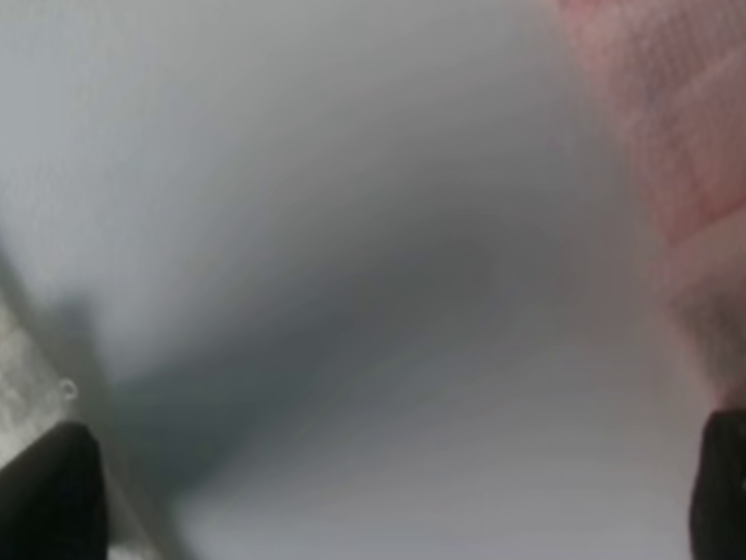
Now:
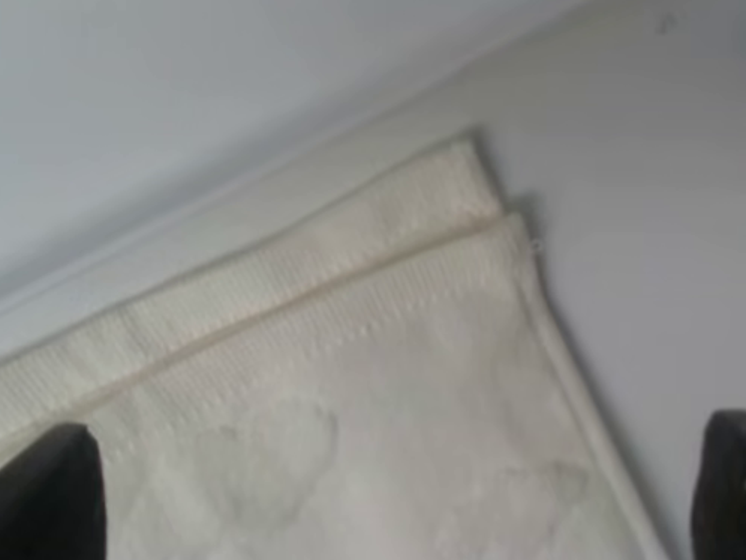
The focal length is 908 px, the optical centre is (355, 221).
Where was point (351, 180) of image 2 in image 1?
out of view
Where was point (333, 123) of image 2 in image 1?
out of view
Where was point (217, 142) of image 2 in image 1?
out of view
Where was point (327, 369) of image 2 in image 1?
out of view
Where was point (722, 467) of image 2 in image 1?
on the gripper
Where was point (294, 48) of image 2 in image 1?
out of view
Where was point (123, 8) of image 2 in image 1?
out of view
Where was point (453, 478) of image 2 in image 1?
out of view
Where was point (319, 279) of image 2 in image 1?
out of view
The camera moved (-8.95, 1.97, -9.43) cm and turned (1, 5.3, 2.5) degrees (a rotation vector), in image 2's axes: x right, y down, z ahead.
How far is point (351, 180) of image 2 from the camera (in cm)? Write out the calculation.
Match in image 1: out of view, so can't triangulate
Estimated depth ≈ 19.8 cm
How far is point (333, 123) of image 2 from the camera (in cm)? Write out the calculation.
Match in image 1: out of view, so can't triangulate
Estimated depth ≈ 19.3 cm
